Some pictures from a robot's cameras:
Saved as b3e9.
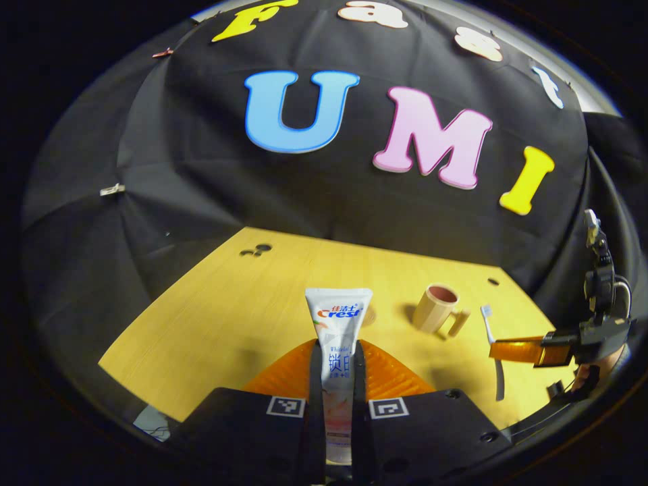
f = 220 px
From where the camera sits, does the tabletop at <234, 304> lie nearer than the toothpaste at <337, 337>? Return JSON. {"value": false}
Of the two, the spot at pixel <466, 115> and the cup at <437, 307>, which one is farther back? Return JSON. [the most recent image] {"value": "spot at pixel <466, 115>"}
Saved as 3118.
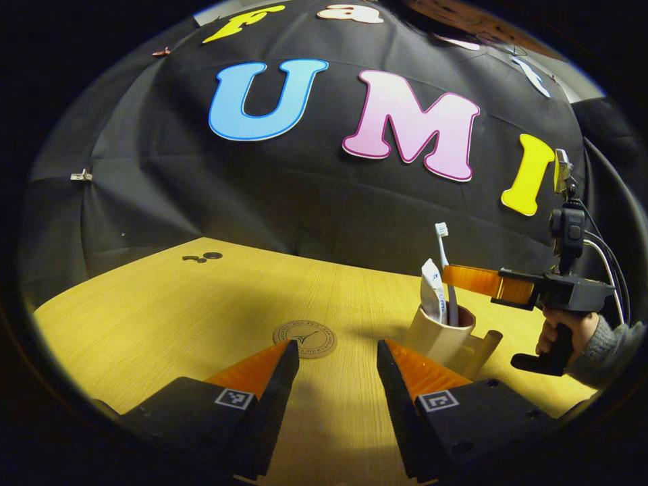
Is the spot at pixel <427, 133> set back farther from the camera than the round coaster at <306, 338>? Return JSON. {"value": true}
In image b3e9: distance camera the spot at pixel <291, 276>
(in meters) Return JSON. {"value_m": 0.575}
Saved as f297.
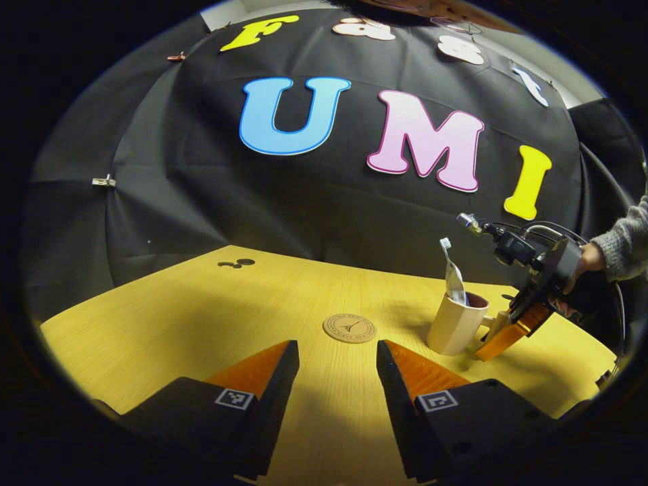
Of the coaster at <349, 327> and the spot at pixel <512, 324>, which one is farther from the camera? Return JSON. {"value": "coaster at <349, 327>"}
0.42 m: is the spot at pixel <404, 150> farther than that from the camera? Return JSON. {"value": true}
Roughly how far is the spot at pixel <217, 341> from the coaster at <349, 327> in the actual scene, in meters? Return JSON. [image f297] {"value_m": 0.211}
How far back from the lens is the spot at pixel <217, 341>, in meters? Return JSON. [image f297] {"value_m": 0.243}
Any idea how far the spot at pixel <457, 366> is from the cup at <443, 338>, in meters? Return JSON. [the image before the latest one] {"value_m": 0.092}
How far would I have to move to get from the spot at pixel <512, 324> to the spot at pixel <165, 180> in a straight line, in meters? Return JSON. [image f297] {"value_m": 0.939}
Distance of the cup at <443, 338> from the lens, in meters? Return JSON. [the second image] {"value_m": 0.193}
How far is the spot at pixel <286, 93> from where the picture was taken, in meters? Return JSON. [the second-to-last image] {"value_m": 0.422}
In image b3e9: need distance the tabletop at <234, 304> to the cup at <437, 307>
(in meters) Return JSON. {"value_m": 0.425}
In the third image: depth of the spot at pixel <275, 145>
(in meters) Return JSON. {"value_m": 0.538}
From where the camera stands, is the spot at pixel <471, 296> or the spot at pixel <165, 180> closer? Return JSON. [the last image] {"value": "spot at pixel <471, 296>"}
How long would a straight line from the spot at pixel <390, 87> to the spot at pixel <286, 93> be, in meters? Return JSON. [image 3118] {"value_m": 0.271}
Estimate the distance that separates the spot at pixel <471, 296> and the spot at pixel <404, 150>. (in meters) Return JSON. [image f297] {"value_m": 0.470}
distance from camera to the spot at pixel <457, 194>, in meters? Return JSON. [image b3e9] {"value_m": 0.601}
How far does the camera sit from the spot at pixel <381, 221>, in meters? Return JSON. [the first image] {"value_m": 0.707}
